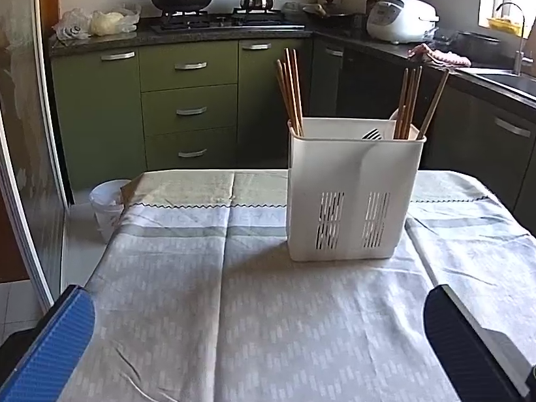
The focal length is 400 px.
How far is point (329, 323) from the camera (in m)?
0.380
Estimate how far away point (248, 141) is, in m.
2.089
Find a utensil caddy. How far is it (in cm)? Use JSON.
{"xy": [350, 195], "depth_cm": 42.3}
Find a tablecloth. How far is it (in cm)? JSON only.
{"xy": [294, 339], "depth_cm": 36.1}
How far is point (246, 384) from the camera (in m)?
0.313
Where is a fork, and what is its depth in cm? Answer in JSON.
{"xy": [371, 134], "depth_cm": 40.8}
